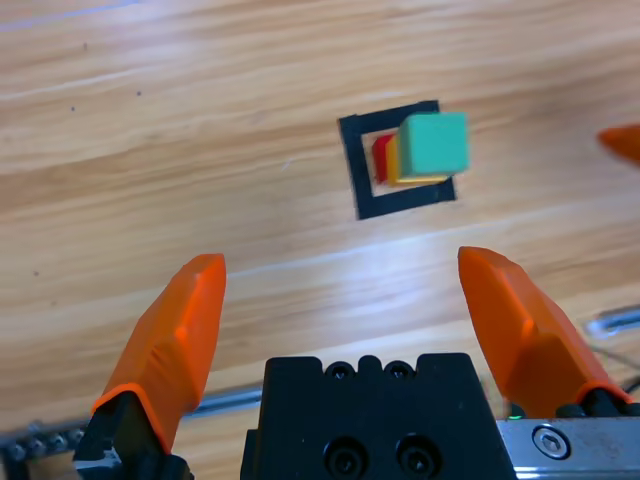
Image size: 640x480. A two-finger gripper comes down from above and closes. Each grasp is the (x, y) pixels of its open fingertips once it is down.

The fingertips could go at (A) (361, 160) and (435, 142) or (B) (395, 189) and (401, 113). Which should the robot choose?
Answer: B

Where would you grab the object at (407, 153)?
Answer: [[394, 113], [458, 190]]

